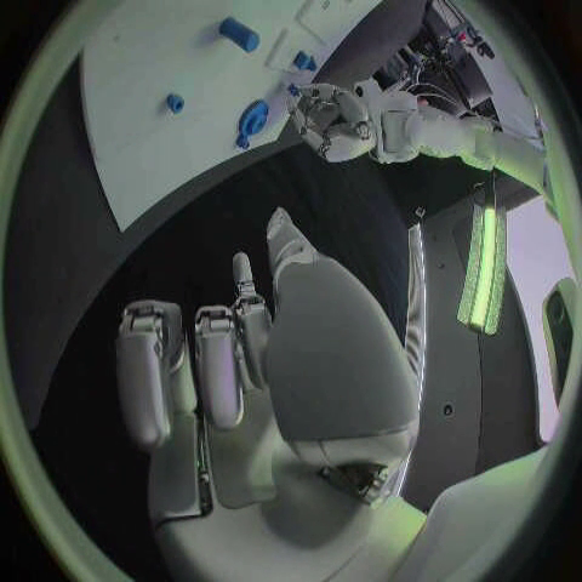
**How far into the scene is point x=170, y=171, counting from the camera in mm? Reply in plain English.**
Maybe 168 mm.

**I'd like the distance from the camera to point x=365, y=235. Report lengths in mm. Reply in plain English.**
It's 1323 mm away.

**Give me the range from the camera to point x=416, y=340. Report lengths in mm. Reply in plain English.**
It's about 1557 mm away.

**Please report the distance between the lens and point x=188, y=150. Report lengths in mm. Reply in plain English.**
170 mm from the camera.

**How far into the scene is point x=166, y=189, counting from the camera in mm? Reply in plain English.**
Roughly 186 mm from the viewpoint.

